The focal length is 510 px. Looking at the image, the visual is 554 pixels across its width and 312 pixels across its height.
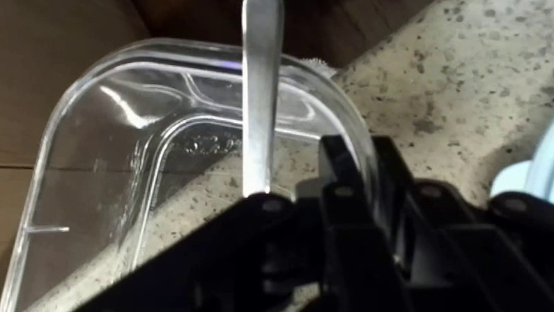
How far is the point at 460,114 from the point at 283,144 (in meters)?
0.081

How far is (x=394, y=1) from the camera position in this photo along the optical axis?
108.3 cm

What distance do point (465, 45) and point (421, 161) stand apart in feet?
0.178

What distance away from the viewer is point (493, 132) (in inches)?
8.50

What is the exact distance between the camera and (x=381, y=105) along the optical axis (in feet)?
0.762

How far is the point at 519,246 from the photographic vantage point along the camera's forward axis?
4.62 inches

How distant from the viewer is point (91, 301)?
9.2 cm

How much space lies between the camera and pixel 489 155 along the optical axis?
216 millimetres

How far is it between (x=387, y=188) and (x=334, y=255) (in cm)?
6.2

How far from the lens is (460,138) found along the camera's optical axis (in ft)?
0.723

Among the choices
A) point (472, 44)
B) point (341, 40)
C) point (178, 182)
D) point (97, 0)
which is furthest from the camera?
point (341, 40)

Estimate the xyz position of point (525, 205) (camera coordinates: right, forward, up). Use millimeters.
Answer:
(59, 123, -12)

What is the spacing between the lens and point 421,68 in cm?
22.7

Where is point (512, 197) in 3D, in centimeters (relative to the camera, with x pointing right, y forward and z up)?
(5.8, 12.7, -1.0)

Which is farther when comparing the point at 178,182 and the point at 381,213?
the point at 178,182

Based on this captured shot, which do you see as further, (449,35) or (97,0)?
(97,0)

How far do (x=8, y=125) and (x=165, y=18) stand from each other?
748mm
